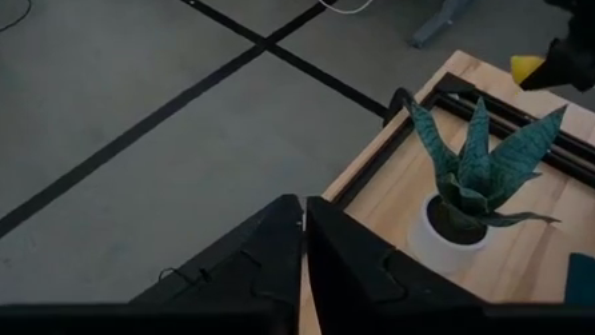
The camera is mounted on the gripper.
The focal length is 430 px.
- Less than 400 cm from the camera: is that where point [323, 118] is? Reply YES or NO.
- YES
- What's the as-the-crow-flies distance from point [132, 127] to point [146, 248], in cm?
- roughly 59.8 cm
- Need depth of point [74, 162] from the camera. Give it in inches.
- roughly 66.3 in
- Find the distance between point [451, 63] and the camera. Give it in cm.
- roughly 90.8 cm
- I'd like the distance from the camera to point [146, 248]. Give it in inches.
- roughly 58.9 in
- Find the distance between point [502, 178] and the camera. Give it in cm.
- roughly 52.2 cm
